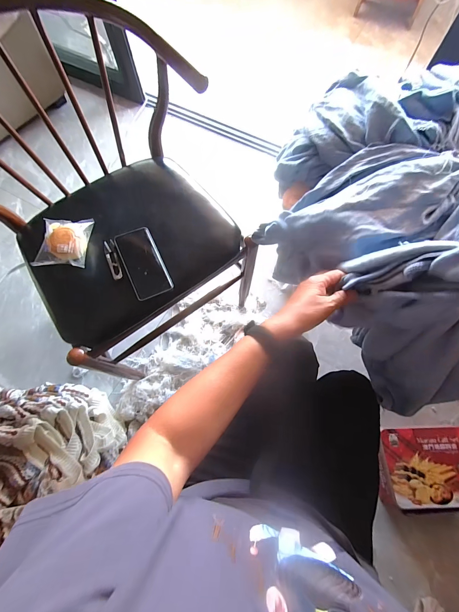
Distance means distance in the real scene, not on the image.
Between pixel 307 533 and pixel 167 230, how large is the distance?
0.559 metres

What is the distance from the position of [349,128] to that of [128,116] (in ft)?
3.902

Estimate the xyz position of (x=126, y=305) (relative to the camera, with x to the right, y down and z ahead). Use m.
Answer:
(-0.221, 0.000, 0.570)

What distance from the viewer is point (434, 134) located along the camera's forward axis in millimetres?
400

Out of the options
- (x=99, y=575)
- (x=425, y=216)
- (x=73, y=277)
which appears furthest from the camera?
(x=73, y=277)

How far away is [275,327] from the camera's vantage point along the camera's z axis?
342mm

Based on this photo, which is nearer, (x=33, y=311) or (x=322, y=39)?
(x=33, y=311)

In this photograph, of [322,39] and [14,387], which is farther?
[322,39]

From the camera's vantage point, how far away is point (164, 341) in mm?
923

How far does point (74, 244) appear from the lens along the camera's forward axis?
0.528 m

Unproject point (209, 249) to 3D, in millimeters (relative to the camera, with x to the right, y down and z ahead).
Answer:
(-46, -129, 609)

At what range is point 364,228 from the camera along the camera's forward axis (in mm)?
389

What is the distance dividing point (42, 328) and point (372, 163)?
1067 mm

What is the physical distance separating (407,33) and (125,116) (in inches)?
55.74

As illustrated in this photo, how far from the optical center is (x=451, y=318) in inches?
14.18

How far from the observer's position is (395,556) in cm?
72.0

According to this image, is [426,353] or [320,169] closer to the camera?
[426,353]

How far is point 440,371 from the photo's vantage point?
1.333ft

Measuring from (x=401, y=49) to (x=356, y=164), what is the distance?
149.5 centimetres

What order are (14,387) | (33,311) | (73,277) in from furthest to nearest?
(33,311) > (14,387) > (73,277)

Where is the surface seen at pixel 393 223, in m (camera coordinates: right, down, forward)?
(0.235, -0.118, 0.380)

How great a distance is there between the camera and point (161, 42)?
44.1cm

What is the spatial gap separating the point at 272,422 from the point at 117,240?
1.632ft
